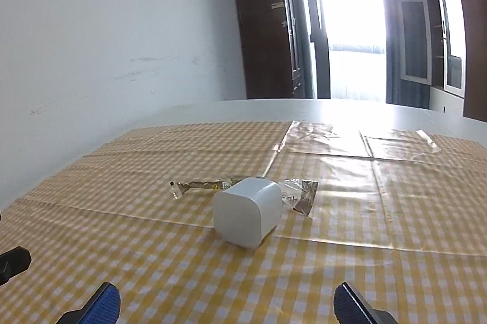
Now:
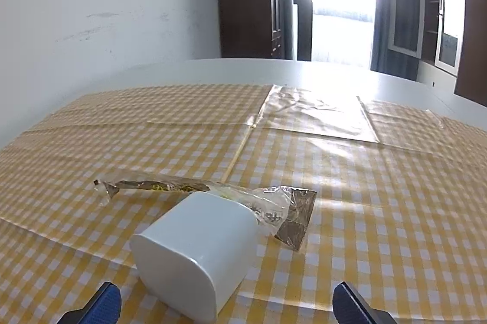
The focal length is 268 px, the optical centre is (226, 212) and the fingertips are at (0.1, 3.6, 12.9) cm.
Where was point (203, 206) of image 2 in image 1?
[253, 183]
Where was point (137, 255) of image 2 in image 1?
[216, 206]
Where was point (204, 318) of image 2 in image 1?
[253, 244]
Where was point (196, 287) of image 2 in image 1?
[250, 217]
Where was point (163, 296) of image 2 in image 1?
[227, 237]
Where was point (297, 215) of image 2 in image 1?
[307, 195]
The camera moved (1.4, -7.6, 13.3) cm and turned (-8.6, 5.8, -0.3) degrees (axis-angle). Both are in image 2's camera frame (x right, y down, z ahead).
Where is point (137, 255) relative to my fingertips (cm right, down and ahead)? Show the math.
Same point in image 1: (216, 206)
Lens distortion: small
With the camera's turn undone = (216, 206) rotated by (8.6, -5.8, 0.3) degrees = (188, 165)
Shift in y = 165 - 255 = -90 px
Pixels from centre = 165 - 212 = -47 px
Depth = (focal length × move down - pixels from centre × move ahead) / shift = (268 × (-7.6) - (-47) × 13.3) / (-90) = (-2036.8 - (-625.1)) / (-90) = -1411.7 / (-90) = 15.7 cm
Right of the camera ≈ -5.5 cm
Down from the camera ≈ 2.7 cm
Offset = (right, down, depth) - fingertips = (-5.5, 2.7, 15.7) - (0.1, 3.6, 12.9) = (-5.6, -0.9, 2.8) cm
Would the fingertips close on that exact spot? no
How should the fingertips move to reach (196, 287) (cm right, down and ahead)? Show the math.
Same point in image 1: (250, 217)
Lens distortion: small
With the camera's turn undone = (250, 217) rotated by (8.6, -5.8, 0.3) degrees = (223, 177)
Shift in y = 177 - 287 = -110 px
Pixels from centre = 177 - 212 = -35 px
Depth = (focal length × move down - pixels from centre × move ahead) / shift = (268 × (-7.6) - (-35) × 13.3) / (-110) = (-2036.8 - (-465.5)) / (-110) = -1571.3 / (-110) = 14.3 cm
Right of the camera ≈ -1.7 cm
Down from the camera ≈ 4.2 cm
Offset = (right, down, depth) - fingertips = (-1.7, 4.2, 14.3) - (0.1, 3.6, 12.9) = (-1.8, 0.6, 1.4) cm
Would the fingertips close on that exact spot? maybe
